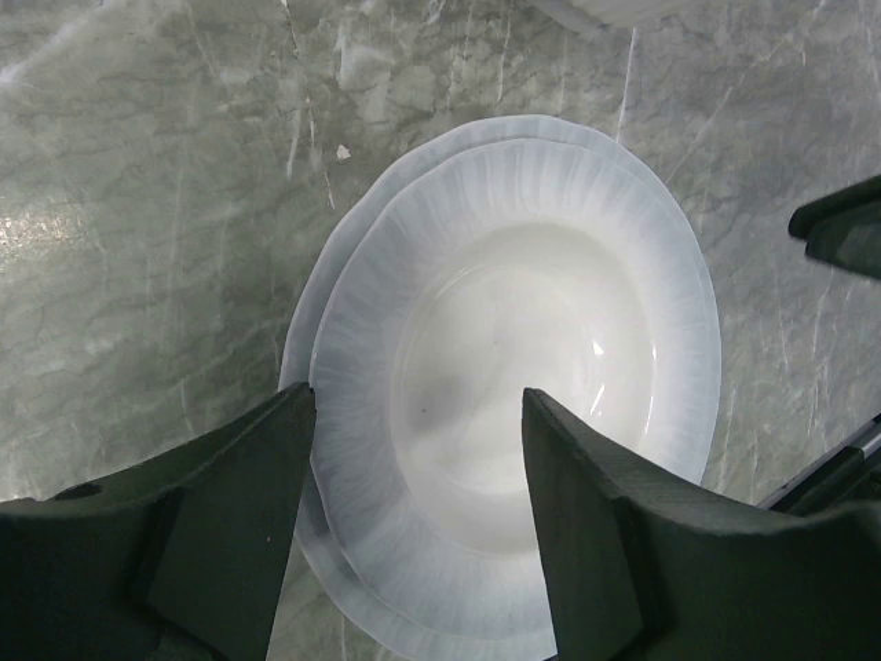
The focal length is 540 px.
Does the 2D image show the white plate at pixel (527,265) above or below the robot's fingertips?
The white plate at pixel (527,265) appears above the robot's fingertips in the 2D image.

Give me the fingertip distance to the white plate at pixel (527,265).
The gap from the gripper tips to the white plate at pixel (527,265) is around 3.5 in.

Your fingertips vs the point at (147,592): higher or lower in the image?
In the image, the fingertips appear higher than the point at (147,592).

